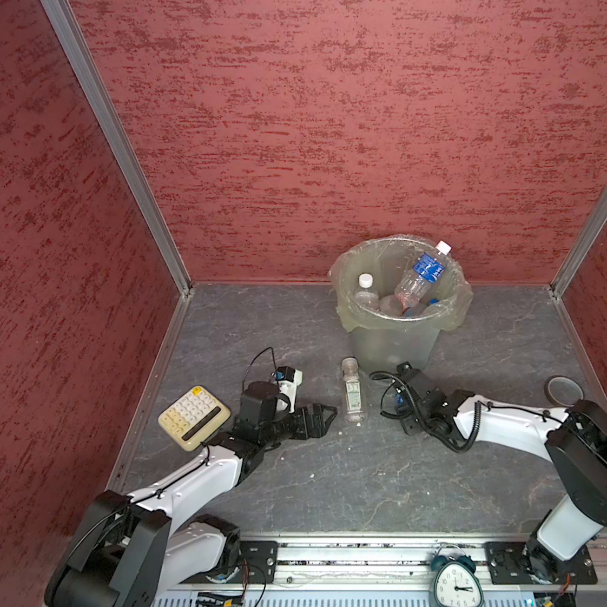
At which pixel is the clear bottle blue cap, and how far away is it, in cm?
(413, 313), 94.4 cm
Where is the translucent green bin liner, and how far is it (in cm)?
(381, 284), 103.0 cm
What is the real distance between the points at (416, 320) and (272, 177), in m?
0.526
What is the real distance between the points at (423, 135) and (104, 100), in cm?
69.3
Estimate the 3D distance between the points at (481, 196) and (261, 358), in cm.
72.6
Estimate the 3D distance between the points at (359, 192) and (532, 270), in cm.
60.8
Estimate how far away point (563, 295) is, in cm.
126.3
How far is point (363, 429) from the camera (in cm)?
93.7
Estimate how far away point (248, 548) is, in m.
0.770
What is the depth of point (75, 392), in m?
0.789
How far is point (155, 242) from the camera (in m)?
1.112
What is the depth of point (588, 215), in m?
1.069
